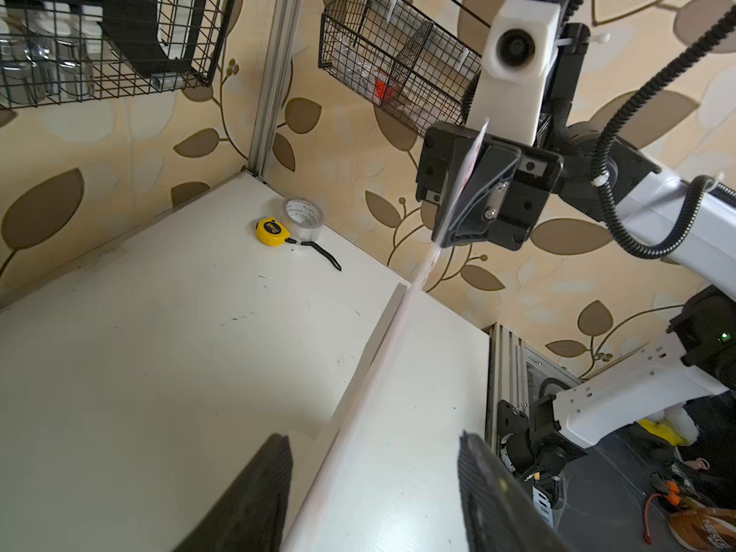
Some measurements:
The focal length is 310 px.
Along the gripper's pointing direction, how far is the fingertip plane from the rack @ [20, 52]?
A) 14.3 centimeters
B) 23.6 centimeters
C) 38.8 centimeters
A
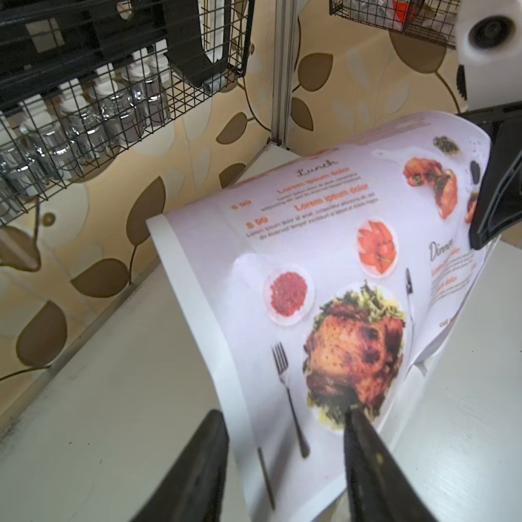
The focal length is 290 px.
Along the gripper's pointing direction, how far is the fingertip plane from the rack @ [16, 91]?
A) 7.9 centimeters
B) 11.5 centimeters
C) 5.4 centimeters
B
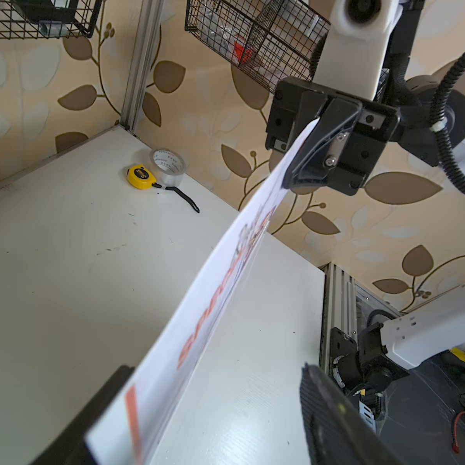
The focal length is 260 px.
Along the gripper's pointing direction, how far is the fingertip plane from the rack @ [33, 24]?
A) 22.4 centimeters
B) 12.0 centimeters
A
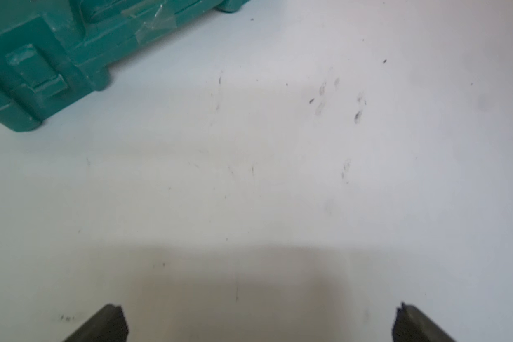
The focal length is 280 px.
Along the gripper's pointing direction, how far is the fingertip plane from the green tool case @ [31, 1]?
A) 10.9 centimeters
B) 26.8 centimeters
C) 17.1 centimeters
A
